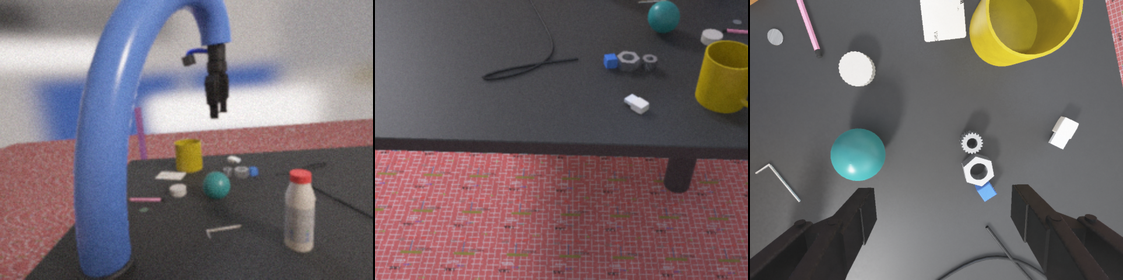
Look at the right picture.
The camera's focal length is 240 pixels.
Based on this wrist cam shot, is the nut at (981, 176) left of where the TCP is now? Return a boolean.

false

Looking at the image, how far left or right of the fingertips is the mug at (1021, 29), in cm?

10.3 centimeters right

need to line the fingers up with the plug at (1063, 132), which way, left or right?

right

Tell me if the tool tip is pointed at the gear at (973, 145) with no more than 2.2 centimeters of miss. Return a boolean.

false

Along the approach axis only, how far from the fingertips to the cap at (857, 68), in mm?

172 millimeters

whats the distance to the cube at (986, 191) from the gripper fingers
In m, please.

0.198 meters

